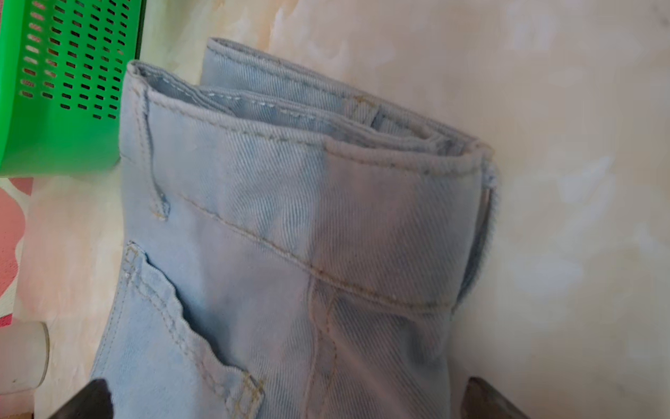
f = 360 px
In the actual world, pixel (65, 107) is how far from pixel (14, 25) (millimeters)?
Roughly 58mm in a straight line.
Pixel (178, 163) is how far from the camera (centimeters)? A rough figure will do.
It's about 15cm away.
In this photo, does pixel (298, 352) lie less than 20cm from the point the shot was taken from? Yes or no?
Yes
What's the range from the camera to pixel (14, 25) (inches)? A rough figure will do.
It's about 7in away.
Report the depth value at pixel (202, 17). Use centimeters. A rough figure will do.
It's 24cm away.
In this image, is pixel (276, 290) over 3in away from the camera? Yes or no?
Yes
